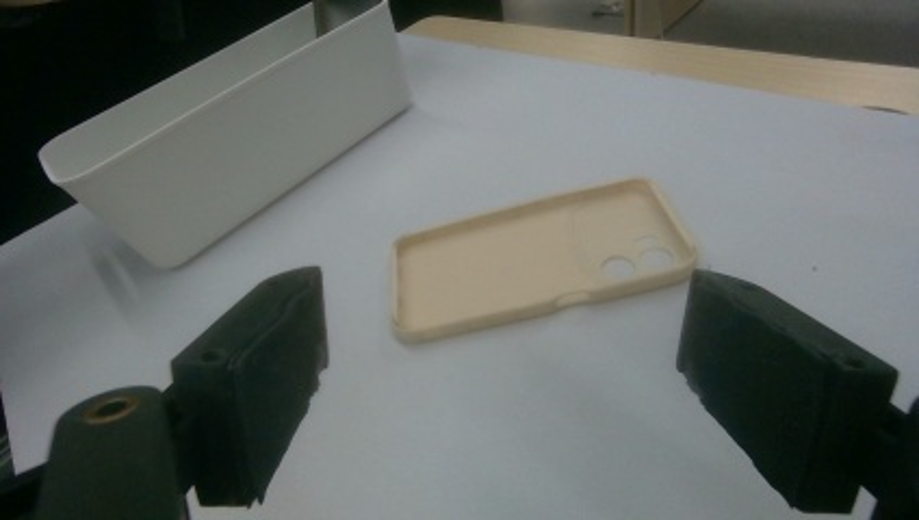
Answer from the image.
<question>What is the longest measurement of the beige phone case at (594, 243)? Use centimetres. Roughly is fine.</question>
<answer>My estimate is 17 cm.</answer>
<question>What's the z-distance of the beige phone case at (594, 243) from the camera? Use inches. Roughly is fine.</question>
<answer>The camera is 11 in from the beige phone case at (594, 243).</answer>
